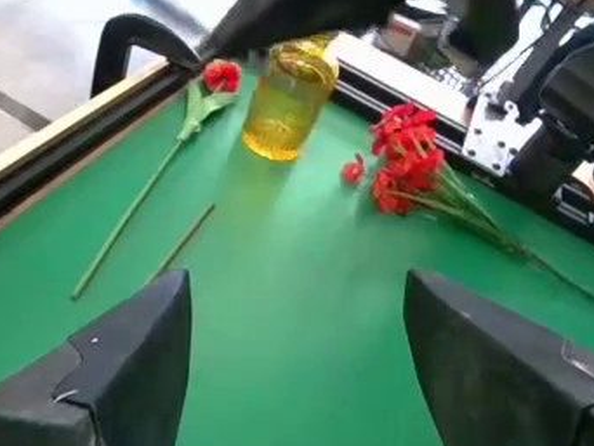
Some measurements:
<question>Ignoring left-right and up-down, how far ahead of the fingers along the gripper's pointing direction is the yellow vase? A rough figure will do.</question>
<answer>16 inches.</answer>
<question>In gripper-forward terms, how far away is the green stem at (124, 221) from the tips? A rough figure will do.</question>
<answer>11 inches.</answer>
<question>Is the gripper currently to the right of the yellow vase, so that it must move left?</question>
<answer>No.</answer>
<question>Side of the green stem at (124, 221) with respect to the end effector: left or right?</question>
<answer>Left.</answer>
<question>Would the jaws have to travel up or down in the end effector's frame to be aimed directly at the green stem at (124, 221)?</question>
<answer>Down.</answer>
